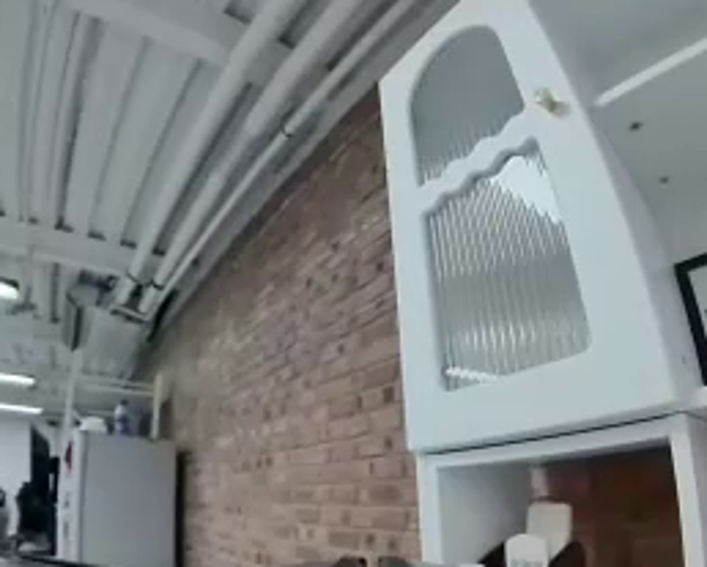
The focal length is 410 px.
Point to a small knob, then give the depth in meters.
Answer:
[552, 105], 0.416 meters

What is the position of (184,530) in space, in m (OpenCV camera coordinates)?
(-0.935, 1.309, 1.913)

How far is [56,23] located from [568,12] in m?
1.904

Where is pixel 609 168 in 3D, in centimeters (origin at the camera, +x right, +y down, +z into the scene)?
(23.9, -11.6, 35.8)

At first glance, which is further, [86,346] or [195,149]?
[86,346]

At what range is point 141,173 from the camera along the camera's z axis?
2298 mm

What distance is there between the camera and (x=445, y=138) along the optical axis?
568 millimetres

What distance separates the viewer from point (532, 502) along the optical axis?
526mm

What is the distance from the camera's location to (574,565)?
37.2 cm

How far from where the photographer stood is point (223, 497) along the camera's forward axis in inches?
63.16

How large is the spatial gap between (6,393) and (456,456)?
492.6cm

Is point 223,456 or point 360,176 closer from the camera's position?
point 360,176

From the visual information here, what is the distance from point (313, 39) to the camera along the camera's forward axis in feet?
4.132

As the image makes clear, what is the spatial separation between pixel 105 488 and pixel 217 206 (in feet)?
5.075

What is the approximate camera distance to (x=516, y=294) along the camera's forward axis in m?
0.411

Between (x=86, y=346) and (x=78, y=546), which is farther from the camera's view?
(x=86, y=346)

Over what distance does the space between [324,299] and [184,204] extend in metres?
1.151

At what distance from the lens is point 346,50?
135.6 cm
